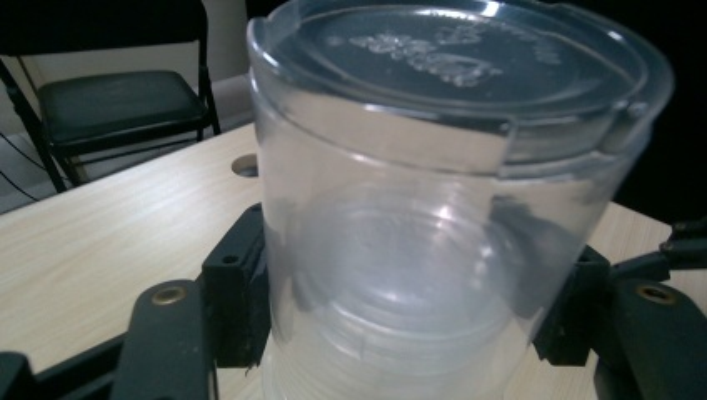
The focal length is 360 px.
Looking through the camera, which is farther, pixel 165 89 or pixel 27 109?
pixel 165 89

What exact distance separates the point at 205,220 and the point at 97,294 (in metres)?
0.102

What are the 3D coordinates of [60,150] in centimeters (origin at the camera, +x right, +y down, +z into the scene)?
(-69.3, -11.7, 84.9)

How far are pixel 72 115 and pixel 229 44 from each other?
82.9 cm

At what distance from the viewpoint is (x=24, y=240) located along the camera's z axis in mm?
302

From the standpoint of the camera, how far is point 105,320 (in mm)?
253

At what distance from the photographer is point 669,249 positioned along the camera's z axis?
0.815 ft

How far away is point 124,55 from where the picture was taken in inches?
48.60

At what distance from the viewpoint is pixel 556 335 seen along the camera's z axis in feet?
0.253

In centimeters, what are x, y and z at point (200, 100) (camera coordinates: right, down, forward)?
(-44.7, -29.2, 105.6)

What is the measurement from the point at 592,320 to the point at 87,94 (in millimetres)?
1271

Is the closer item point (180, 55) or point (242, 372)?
point (242, 372)

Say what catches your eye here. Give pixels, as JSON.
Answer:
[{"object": "lid", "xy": [466, 57]}, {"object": "jar", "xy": [434, 217]}]

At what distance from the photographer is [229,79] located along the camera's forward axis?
167.6 cm

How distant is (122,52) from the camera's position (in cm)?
122.3

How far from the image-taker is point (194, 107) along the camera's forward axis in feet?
3.333

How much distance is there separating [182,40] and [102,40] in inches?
6.79

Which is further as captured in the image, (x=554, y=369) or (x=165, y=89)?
(x=165, y=89)
